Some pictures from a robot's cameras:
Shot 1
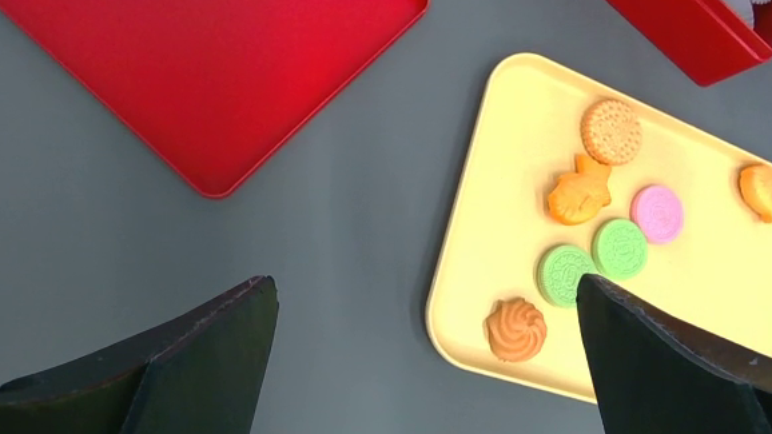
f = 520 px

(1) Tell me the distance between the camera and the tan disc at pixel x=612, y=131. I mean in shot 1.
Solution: approximately 378 mm
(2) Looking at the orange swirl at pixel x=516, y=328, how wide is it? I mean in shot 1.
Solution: approximately 41 mm
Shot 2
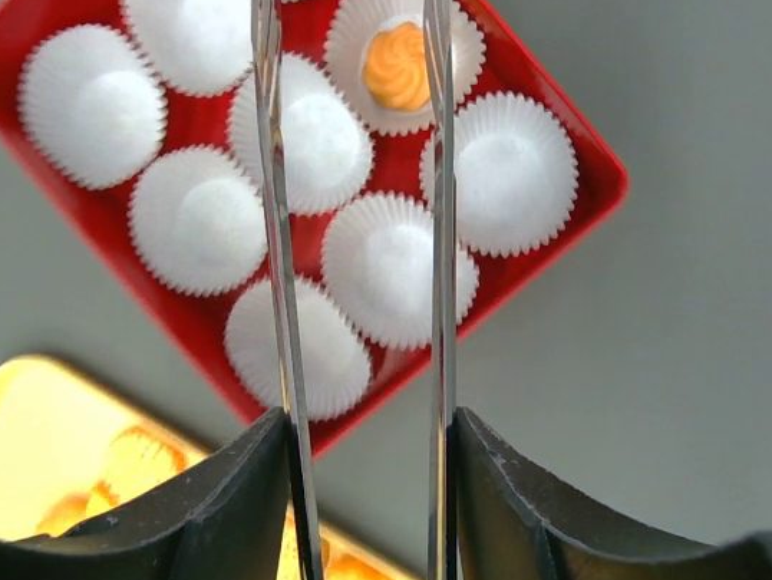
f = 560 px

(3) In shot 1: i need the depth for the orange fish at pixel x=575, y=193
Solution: approximately 357 mm
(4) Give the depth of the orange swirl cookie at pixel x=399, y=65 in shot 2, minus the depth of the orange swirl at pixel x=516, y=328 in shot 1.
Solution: -72 mm
